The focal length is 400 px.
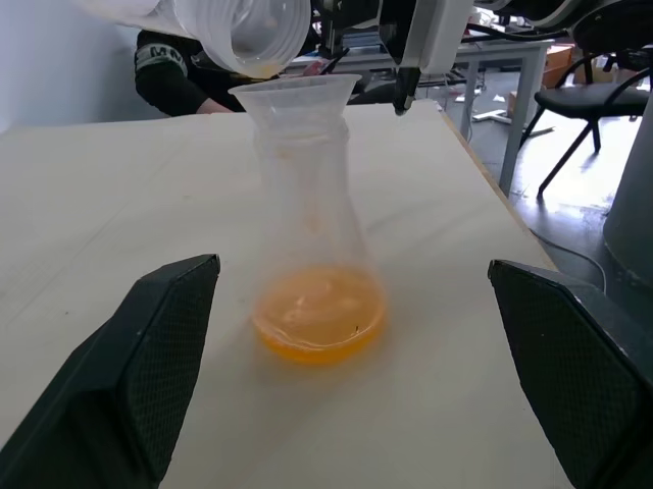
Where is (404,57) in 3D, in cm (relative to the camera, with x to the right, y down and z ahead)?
(4.0, -9.4, 19.8)

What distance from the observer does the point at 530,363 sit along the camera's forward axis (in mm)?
83

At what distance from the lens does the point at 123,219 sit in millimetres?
422

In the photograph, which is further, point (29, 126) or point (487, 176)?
point (29, 126)

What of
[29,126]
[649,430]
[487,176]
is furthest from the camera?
[29,126]

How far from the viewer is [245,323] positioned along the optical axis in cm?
26.5

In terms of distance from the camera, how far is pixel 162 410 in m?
0.067

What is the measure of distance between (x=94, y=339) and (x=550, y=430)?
0.270ft

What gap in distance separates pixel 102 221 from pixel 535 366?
0.440m

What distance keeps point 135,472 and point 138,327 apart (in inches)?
0.91

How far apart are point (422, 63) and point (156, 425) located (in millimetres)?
195

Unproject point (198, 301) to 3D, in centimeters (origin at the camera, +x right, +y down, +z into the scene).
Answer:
(-2.7, 1.2, 8.6)

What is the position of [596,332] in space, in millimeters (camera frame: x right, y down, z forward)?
(44, 14, 64)

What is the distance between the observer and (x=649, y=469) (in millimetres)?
57

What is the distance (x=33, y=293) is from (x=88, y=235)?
0.091m

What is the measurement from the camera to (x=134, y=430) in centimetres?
6.0

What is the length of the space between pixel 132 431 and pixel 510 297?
0.081 meters

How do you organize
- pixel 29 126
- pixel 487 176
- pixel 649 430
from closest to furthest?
pixel 649 430, pixel 487 176, pixel 29 126

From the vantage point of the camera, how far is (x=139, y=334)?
2.46 inches

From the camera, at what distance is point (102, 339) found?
0.062 meters

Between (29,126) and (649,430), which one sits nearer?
(649,430)

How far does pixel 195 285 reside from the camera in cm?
8.4
